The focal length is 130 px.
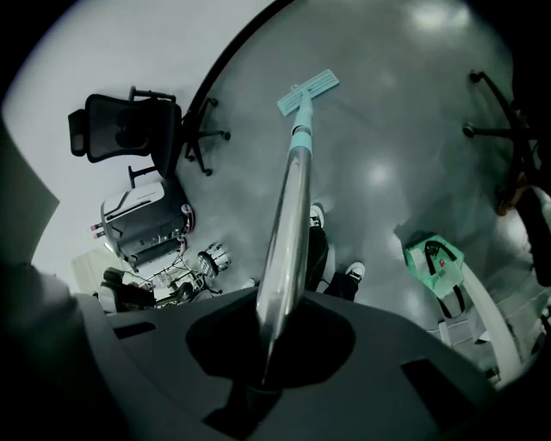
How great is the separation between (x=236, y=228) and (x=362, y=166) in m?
1.05

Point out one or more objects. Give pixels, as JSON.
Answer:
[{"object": "shiny pole", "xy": [288, 215]}, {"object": "green bag", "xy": [434, 263]}]

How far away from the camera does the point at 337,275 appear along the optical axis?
2.481 feet

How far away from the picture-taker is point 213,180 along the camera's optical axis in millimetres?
1133

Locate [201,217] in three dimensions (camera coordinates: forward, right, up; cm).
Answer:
(145.3, -90.0, 3.1)

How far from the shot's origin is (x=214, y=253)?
147.4cm

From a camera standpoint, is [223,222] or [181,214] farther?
[181,214]

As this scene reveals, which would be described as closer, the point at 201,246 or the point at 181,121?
the point at 181,121

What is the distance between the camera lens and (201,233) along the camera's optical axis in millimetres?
1589

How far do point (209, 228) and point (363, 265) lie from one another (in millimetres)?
1505

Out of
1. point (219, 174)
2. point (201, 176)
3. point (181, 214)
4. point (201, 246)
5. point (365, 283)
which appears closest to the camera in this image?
point (365, 283)

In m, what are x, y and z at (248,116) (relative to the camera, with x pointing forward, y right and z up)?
(0.761, -0.189, 0.722)

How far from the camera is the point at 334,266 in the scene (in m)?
0.78

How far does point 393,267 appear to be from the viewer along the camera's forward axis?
0.58 m

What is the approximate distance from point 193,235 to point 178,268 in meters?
0.98

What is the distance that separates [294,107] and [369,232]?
2.704 feet

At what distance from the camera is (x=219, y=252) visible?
1.45m

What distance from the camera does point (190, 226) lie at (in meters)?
1.55
